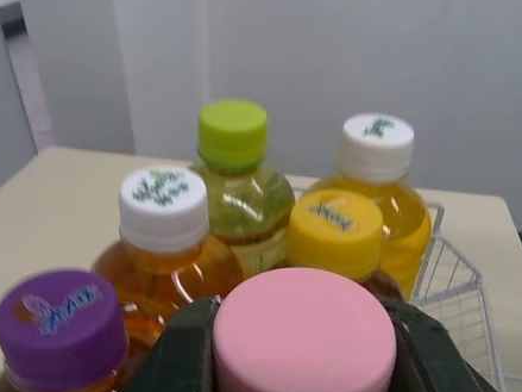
Please work out how wide the purple cap at 61,331 is. Tell me briefly.
Answer:
It's about 2.8 cm across.
How far from the camera would you say the purple cap at 61,331 is? Tell me briefly.
Answer:
Its depth is about 10.9 cm.
How much is the distance from the yellow cap at 335,224 to the purple cap at 61,331? Tell me briefly.
Answer:
Roughly 8.3 cm in a straight line.
Which of the yellow cap at 335,224 or the pink cap at 303,340 is the shorter distance from the camera? Tell me briefly.
Answer:
The nearer one is the pink cap.
